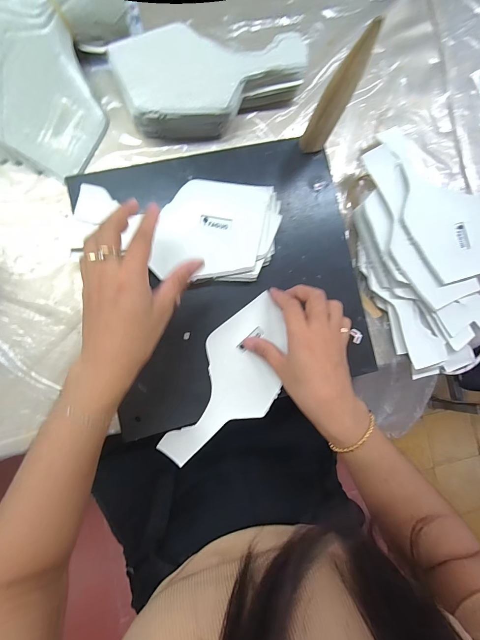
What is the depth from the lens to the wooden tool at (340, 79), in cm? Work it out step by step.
Opposite edges: (382, 16), (305, 152)
Real size across the view ≈ 15.7 cm
Size in pixels = √((382 − 305)² + (152 − 16)²) = 156 px
Focal length ≈ 300 px
Distance from the camera = focal length × real size ÷ size in pixels = 300 × 15.7 ÷ 156 = 30.2 cm
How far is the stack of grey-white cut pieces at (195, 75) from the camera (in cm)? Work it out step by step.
Opposite edges: (108, 62), (308, 62)
Real size across the view ≈ 23.3 cm
Size in pixels = 308 − 108 = 200 px
Distance from the camera = focal length × real size ÷ size in pixels = 300 × 23.3 ÷ 200 = 35.0 cm
